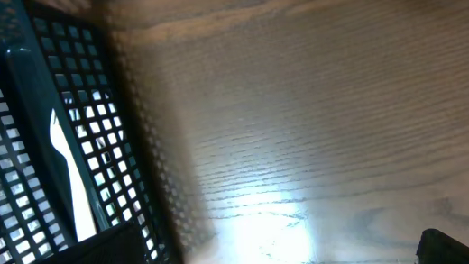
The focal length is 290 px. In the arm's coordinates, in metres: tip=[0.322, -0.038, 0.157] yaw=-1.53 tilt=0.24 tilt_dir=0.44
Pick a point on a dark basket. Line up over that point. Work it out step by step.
Dark basket: pixel (50, 64)
Spot straight below the gripper: (297, 141)
Error right in the image: about -0.160 m
Error up in the image: about 0.065 m
Image right, in the arm's axes = (cos(yaw), sin(yaw)) = (cos(-1.53), sin(-1.53)) = (0.041, -0.999)
Image up, in the arm's axes = (-sin(yaw), cos(yaw)) = (0.999, 0.041)
Move = error right * image right + error up * image up = -0.160 * (0.041, -0.999) + 0.065 * (0.999, 0.041) = (0.058, 0.163) m
Target = tip + move = (0.322, -0.038) + (0.058, 0.163) = (0.380, 0.125) m
Distance to move = sqrt(0.058^2 + 0.163^2) = 0.173 m
Lined up already (within 0.02 m)? 0.173 >= 0.02, so no
